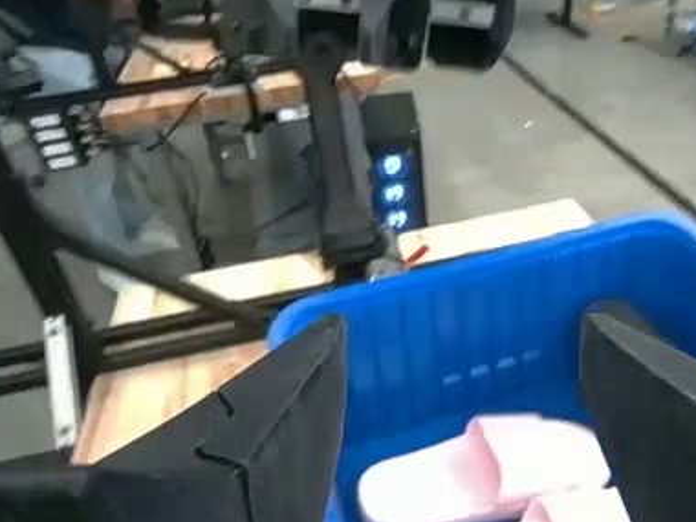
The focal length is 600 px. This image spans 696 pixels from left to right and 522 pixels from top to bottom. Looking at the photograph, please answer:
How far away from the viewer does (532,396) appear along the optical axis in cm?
68.3

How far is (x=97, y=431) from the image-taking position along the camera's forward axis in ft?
2.518

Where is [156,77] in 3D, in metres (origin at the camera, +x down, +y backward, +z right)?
(-0.568, -1.899, -0.583)

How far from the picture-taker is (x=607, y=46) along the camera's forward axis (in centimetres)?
416.0

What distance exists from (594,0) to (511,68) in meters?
1.654

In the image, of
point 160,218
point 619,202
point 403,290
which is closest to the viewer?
point 403,290

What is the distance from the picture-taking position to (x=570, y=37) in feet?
14.557

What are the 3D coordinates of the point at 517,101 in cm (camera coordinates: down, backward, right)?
(-98.7, -355.3, 105.2)

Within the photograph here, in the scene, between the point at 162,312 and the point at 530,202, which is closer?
the point at 162,312

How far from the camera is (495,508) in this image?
0.553 metres

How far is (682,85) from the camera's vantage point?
3396mm

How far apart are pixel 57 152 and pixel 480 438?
1.705 m

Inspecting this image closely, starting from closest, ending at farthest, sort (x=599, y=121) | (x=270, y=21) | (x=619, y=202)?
(x=270, y=21) < (x=619, y=202) < (x=599, y=121)

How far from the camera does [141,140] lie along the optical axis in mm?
1859

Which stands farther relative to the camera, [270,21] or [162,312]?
[162,312]

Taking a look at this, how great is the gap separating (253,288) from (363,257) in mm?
244

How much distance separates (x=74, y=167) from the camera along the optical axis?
1929 mm

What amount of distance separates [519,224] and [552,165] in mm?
2052

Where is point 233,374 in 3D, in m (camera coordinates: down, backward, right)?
(0.148, -0.812, -0.146)

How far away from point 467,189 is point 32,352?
7.247 ft

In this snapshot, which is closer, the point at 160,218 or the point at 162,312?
the point at 162,312

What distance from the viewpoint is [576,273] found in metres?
0.614

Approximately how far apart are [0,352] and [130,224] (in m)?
1.299
